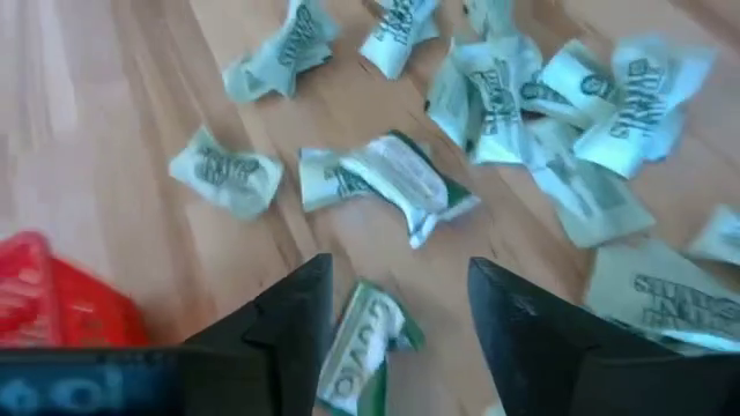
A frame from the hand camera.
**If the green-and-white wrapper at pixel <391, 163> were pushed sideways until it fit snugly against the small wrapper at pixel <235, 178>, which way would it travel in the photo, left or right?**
left

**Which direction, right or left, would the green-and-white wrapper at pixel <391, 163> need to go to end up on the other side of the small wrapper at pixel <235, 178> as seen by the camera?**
left

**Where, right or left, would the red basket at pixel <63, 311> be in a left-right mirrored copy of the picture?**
right

